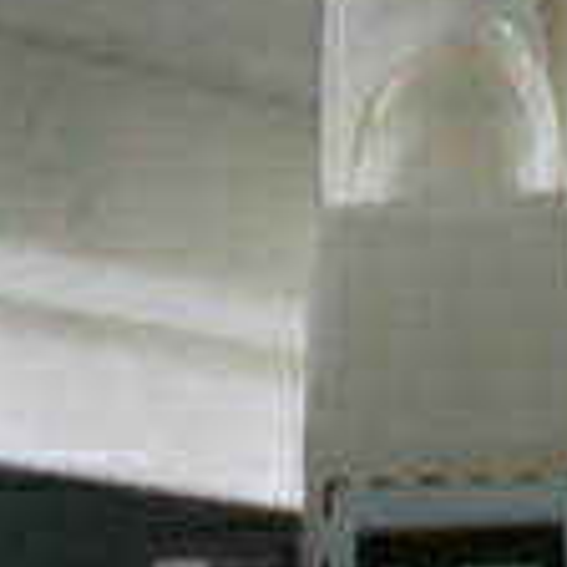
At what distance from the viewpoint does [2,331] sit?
0.13 meters

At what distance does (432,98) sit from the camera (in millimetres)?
89

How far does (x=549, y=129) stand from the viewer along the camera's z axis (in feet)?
0.32

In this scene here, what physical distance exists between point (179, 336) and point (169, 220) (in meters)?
0.01

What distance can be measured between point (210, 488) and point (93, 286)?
0.03m

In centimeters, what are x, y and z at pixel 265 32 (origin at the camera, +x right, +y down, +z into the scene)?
(-0.3, -2.3, 13.4)

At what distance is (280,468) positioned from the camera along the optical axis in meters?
0.14

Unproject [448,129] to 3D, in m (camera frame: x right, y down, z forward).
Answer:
(0.018, -0.009, 0.086)

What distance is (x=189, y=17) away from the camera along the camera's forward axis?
0.437 feet

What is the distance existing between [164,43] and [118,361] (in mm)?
30

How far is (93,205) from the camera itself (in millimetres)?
126

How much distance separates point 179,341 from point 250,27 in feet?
0.10

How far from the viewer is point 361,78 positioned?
98 mm

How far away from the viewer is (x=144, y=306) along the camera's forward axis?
125 mm
